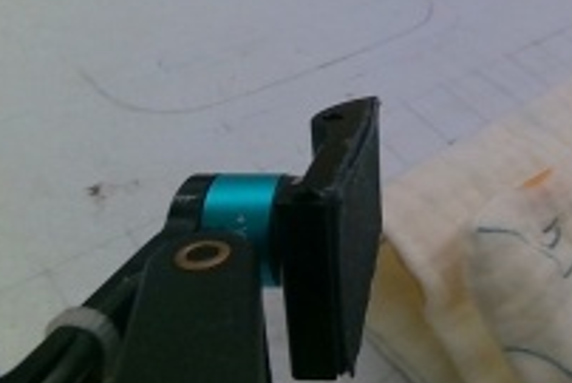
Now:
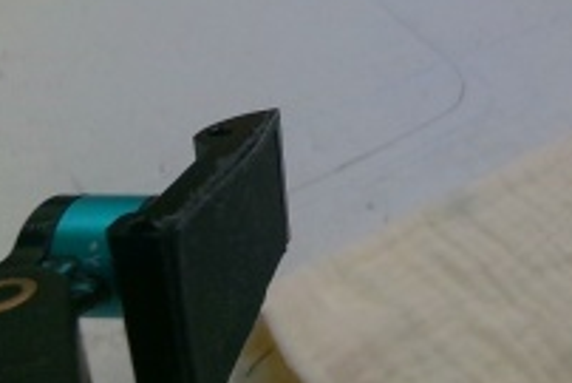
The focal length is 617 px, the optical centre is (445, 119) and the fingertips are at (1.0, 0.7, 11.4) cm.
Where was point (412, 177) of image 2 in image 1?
[386, 75]
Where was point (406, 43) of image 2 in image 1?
out of view
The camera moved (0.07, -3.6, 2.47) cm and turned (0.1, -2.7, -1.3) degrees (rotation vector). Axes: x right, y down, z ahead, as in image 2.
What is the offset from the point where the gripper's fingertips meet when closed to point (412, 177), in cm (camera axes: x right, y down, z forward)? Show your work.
Match in image 1: (386, 75)
Lens distortion: small
Corrected for the turn = (386, 75) rotated by (-0.1, 2.7, 1.3) degrees = (416, 75)
Parallax in y = 75 - 177 = -102 px
Pixels from centre = 75 - 119 = -44 px
Depth = (focal length * move down - pixels from centre * move ahead) / parallax = (617 * (-3.6) - (-44) * 2.47) / (-102) = (-2221.2 - (-108.68)) / (-102) = -2112.52 / (-102) = 20.7 cm
Right of the camera = (x - centre x) * depth / focal length = (412 - 445) * 20.7 / 617 = -1.1 cm
Down from the camera = (y - centre y) * depth / focal length = (177 - 119) * 20.7 / 617 = 1.9 cm
Offset = (right, down, depth) - fingertips = (-1.1, 1.9, 20.7) - (1.0, 0.7, 11.4) = (-2.1, 1.2, 9.3) cm
If I closed now, would that point be between the fingertips? no
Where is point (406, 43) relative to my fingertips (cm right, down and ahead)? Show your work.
Match in image 1: out of view, so can't triangulate
Depth ≈ 26.6 cm
Right of the camera = (x - centre x) * depth / focal length = (406 - 445) * 26.6 / 617 = -1.7 cm
Down from the camera = (y - centre y) * depth / focal length = (43 - 119) * 26.6 / 617 = -3.3 cm
Offset = (right, down, depth) - fingertips = (-1.7, -3.3, 26.6) - (1.0, 0.7, 11.4) = (-2.7, -4.0, 15.2) cm
If I closed now, would that point be between the fingertips? no
